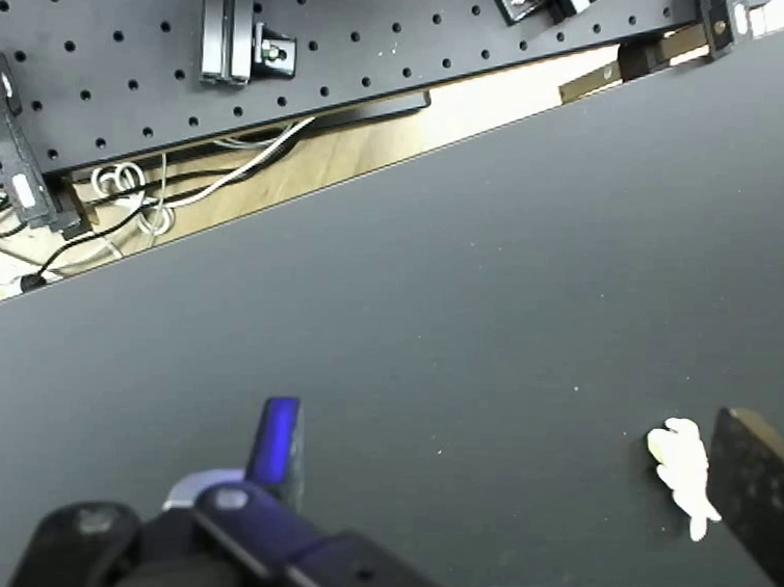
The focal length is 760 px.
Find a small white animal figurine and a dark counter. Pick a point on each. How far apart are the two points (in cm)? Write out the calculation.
Small white animal figurine: at (680, 469), depth ~ 61.2 cm
Dark counter: at (447, 310), depth ~ 56.4 cm
Offset across the image ~ 22.9 cm
Depth offset = 61.2 - 56.4 = 4.8 cm
Total distance = sqrt(offset across the image**2 + depth offset**2) = sqrt(22.9**2 + 4.8**2) = 23.4 cm
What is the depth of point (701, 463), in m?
0.617
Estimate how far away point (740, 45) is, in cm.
58.8
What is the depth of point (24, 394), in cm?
49.9
